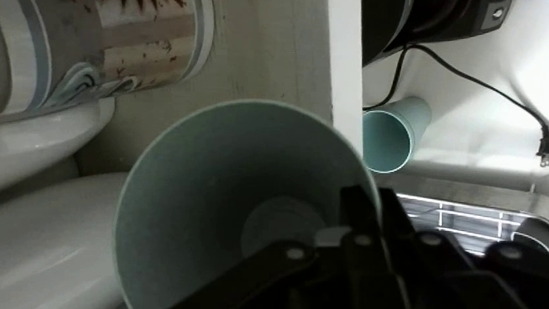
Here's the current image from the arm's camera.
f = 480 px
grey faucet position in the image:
not in the image
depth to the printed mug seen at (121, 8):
225 mm
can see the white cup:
true
